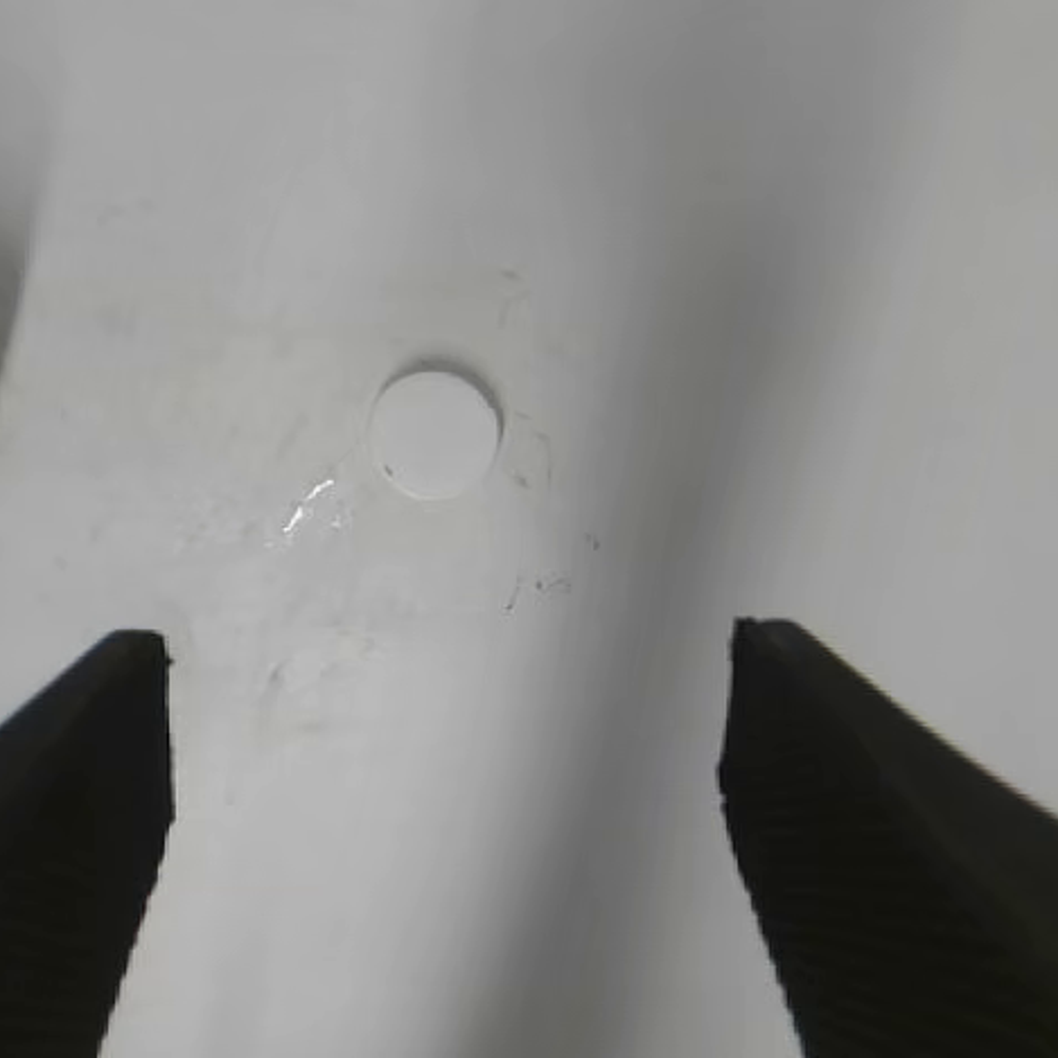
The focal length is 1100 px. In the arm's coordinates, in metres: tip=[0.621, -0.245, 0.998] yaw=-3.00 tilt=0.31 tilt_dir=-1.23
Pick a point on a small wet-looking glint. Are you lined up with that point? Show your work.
Small wet-looking glint: at (298, 515)
Going straight down, the gripper lands at: (485, 474)
Error right in the image ≈ -0.056 m
Error up in the image ≈ -0.012 m
Image right, in the arm's axes = (cos(yaw), sin(yaw)) = (cos(-3.00), sin(-3.00)) = (-0.990, -0.141)
Image up, in the arm's axes = (-sin(yaw), cos(yaw)) = (0.141, -0.990)
Move = error right × image right + error up × image up = -0.056 × (-0.990, -0.141) + (-0.012) × (0.141, -0.990) = (0.054, 0.020) m
Goal = tip + move = (0.621, -0.245) + (0.054, 0.020) = (0.675, -0.225) m
Length of the move = √(0.054² + 0.020²) = 0.058 m
Lined up (within 0.02 m)? 0.058 ≥ 0.02, so no
